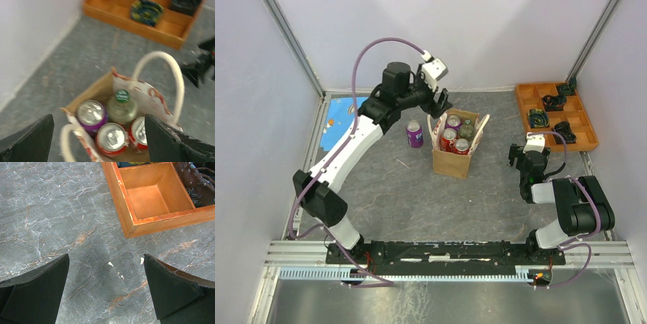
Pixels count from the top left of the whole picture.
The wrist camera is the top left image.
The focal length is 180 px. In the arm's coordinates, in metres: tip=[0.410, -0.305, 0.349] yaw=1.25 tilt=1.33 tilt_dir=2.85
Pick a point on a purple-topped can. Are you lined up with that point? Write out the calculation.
Purple-topped can: pixel (91, 113)
Spot straight below the gripper: (115, 152)
Error right in the image ≈ -0.045 m
Error up in the image ≈ 0.078 m
Image right, in the arm's axes = (cos(yaw), sin(yaw)) = (cos(1.25), sin(1.25)) = (0.315, 0.949)
Image up, in the arm's axes = (-sin(yaw), cos(yaw)) = (-0.949, 0.315)
Move = error right · image right + error up · image up = -0.045 · (0.315, 0.949) + 0.078 · (-0.949, 0.315) = (-0.088, -0.018) m
Goal = tip + move = (0.410, -0.305) + (-0.088, -0.018) = (0.322, -0.323) m
Length of the move = √((-0.088)² + (-0.018)²) = 0.090 m
Lined up (within 0.02 m)? 0.090 ≥ 0.02, so no
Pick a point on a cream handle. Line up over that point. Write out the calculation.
Cream handle: pixel (158, 55)
Spot straight below the gripper: (115, 152)
Error right in the image ≈ 0.078 m
Error up in the image ≈ 0.118 m
Image right, in the arm's axes = (cos(yaw), sin(yaw)) = (cos(1.25), sin(1.25)) = (0.315, 0.949)
Image up, in the arm's axes = (-sin(yaw), cos(yaw)) = (-0.949, 0.315)
Move = error right · image right + error up · image up = 0.078 · (0.315, 0.949) + 0.118 · (-0.949, 0.315) = (-0.087, 0.111) m
Goal = tip + move = (0.410, -0.305) + (-0.087, 0.111) = (0.323, -0.194) m
Length of the move = √((-0.087)² + 0.111²) = 0.141 m
Lined up to begin with (within 0.02 m)? 0.141 ≥ 0.02, so no
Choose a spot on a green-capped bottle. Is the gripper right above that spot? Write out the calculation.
Green-capped bottle: pixel (122, 104)
Spot straight below the gripper: (115, 152)
Error right in the image ≈ 0.020 m
Error up in the image ≈ 0.077 m
Image right, in the arm's axes = (cos(yaw), sin(yaw)) = (cos(1.25), sin(1.25)) = (0.315, 0.949)
Image up, in the arm's axes = (-sin(yaw), cos(yaw)) = (-0.949, 0.315)
Move = error right · image right + error up · image up = 0.020 · (0.315, 0.949) + 0.077 · (-0.949, 0.315) = (-0.067, 0.043) m
Goal = tip + move = (0.410, -0.305) + (-0.067, 0.043) = (0.343, -0.262) m
Length of the move = √((-0.067)² + 0.043²) = 0.080 m
Lined up (within 0.02 m)? 0.080 ≥ 0.02, so no
